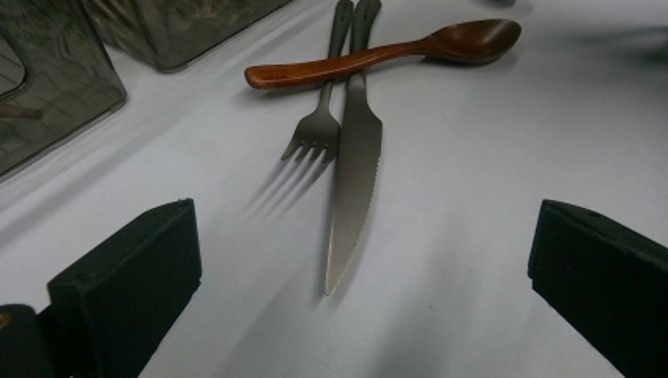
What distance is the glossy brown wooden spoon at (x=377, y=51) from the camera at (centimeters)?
Roughly 19.8cm.

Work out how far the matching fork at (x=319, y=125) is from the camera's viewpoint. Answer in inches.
7.0in.

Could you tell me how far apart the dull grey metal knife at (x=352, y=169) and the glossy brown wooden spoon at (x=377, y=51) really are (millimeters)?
About 84mm, straight-line.

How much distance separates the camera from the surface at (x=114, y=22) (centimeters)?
About 18.9cm.

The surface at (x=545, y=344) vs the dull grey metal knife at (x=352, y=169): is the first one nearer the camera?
Yes.

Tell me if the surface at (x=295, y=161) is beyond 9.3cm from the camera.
Yes.

